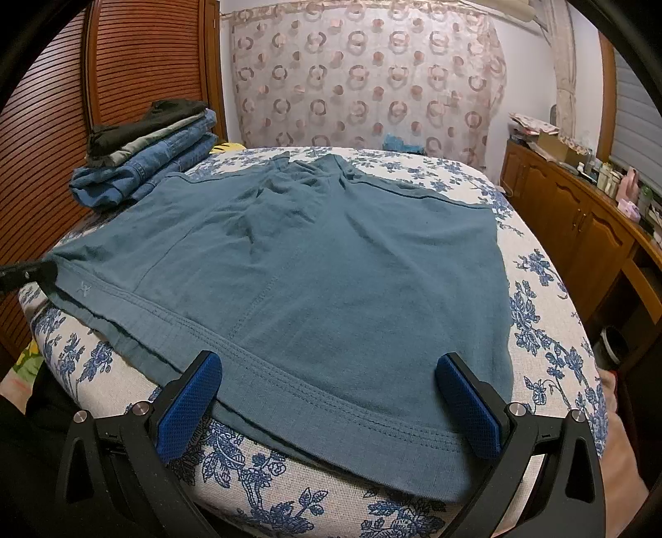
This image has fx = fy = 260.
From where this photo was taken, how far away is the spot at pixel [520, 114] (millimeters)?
It's roughly 1344 millimeters from the lens.
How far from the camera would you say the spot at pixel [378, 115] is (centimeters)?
Around 181.6 centimeters.
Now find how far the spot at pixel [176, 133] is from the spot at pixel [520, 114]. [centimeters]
239.0 centimeters
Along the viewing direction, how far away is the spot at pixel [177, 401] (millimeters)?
I'd estimate 69 millimeters.
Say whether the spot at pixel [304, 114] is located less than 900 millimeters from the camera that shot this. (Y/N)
N
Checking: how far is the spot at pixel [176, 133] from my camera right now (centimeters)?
I'd estimate 37.8 centimeters.
